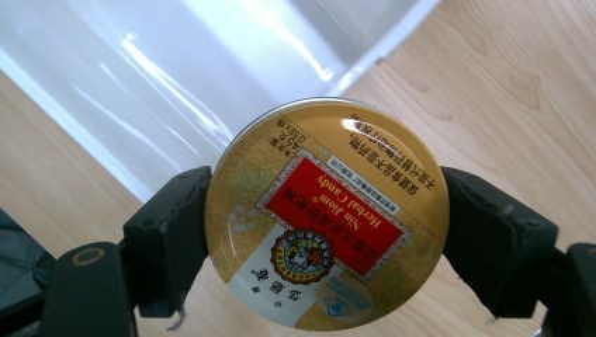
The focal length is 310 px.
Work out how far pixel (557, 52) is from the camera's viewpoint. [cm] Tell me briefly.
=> 26.1 centimeters.
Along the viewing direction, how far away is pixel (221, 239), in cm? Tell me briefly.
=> Looks like 7.7 centimeters.
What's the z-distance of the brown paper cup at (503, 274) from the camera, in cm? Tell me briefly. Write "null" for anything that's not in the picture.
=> null
